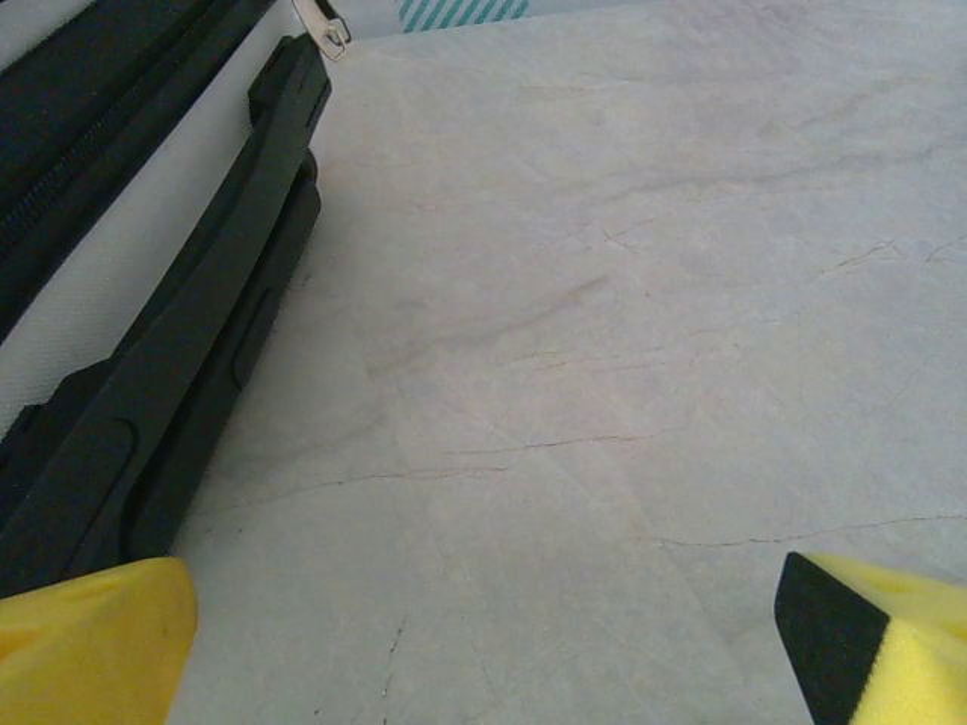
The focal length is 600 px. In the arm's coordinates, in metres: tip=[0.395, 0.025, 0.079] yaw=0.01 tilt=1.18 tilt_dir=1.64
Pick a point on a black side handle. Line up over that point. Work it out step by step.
Black side handle: at (198, 346)
Spot straight below the gripper: (526, 688)
Gap right in the picture ≈ -0.075 m
Gap up in the picture ≈ 0.070 m
Picture right, in the arm's axes = (cos(yaw), sin(yaw)) = (cos(0.01), sin(0.01)) = (1.000, 0.010)
Picture up, in the arm's axes = (-sin(yaw), cos(yaw)) = (-0.010, 1.000)
Move = gap right × picture right + gap up × picture up = -0.075 × (1.000, 0.010) + 0.070 × (-0.010, 1.000) = (-0.076, 0.069) m
Goal = tip + move = (0.395, 0.025) + (-0.076, 0.069) = (0.319, 0.094) m
Distance to move = √((-0.076)² + 0.069²) = 0.103 m
Lined up already (within 0.02 m)? 0.103 ≥ 0.02, so no
